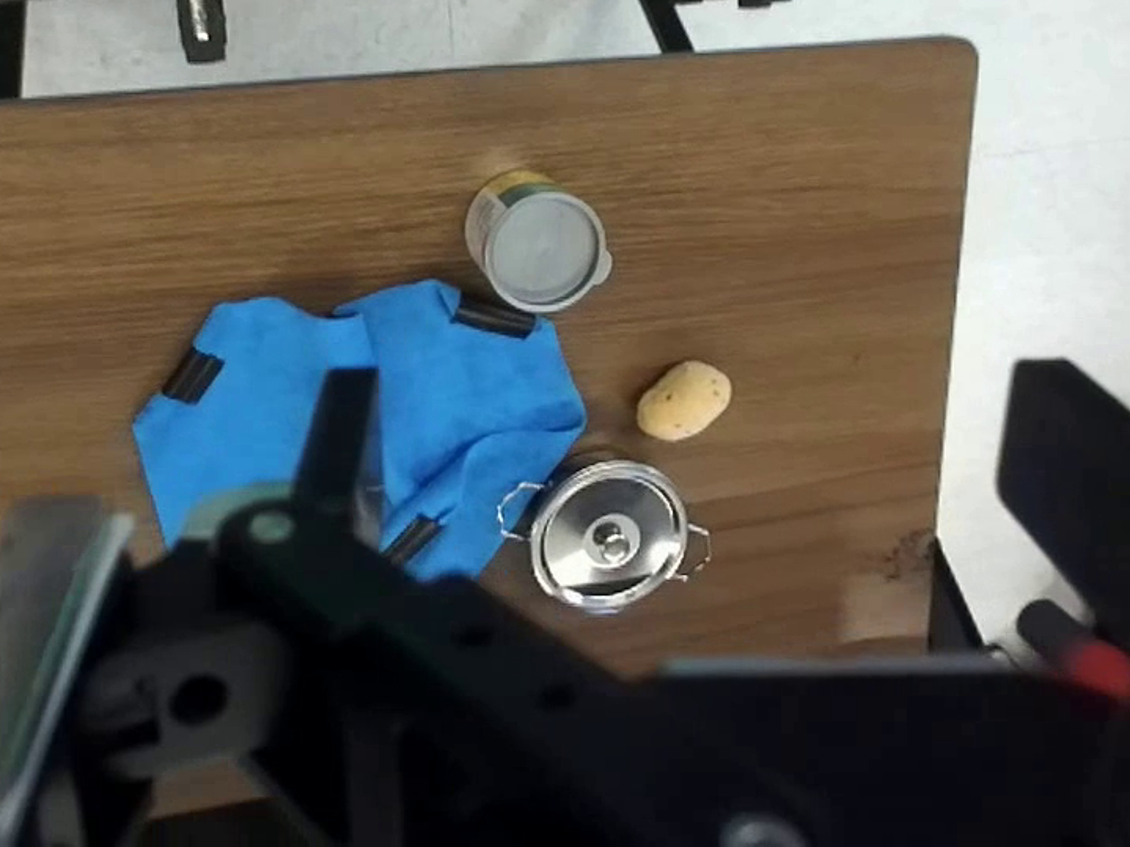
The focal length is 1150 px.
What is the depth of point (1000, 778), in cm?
8.6
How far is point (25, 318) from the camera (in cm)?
62.9
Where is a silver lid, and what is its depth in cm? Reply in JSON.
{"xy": [612, 533], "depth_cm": 71.7}
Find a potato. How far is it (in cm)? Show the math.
Pixel: (684, 399)
Endpoints: (649, 436), (717, 368)
Apparent span = sqrt((717 - 649)**2 + (436 - 368)**2) = 96 px
Actual span ~ 6.0 cm
Depth = focal length * actual span / apparent span = 1150 * 6.0 / 96 = 71.9 cm
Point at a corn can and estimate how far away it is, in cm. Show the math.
Pixel: (541, 245)
Endpoints: (489, 179), (580, 299)
Apparent span = sqrt((580 - 489)**2 + (299 - 179)**2) = 151 px
Actual span ~ 8.5 cm
Depth = focal length * actual span / apparent span = 1150 * 8.5 / 151 = 64.7 cm
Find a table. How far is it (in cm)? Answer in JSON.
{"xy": [159, 186], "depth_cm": 62.6}
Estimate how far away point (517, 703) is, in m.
0.086
